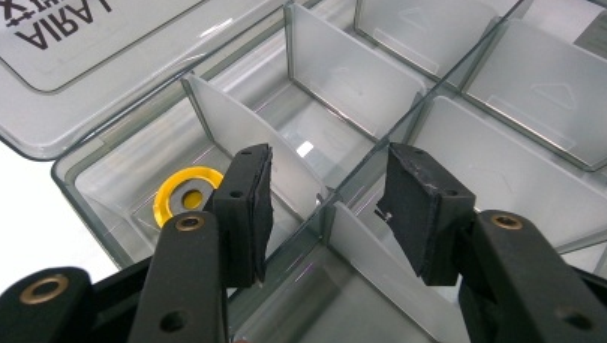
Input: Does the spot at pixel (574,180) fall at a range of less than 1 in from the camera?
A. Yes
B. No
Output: B
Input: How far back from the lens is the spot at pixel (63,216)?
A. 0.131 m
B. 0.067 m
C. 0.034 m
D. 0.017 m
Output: A
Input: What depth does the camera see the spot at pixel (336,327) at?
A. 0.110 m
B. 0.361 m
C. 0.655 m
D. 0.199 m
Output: A
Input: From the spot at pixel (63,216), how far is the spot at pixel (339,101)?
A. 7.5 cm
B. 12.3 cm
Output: B
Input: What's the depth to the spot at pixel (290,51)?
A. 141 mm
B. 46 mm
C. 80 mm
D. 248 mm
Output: A
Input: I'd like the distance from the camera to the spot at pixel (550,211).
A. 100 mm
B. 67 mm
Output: A
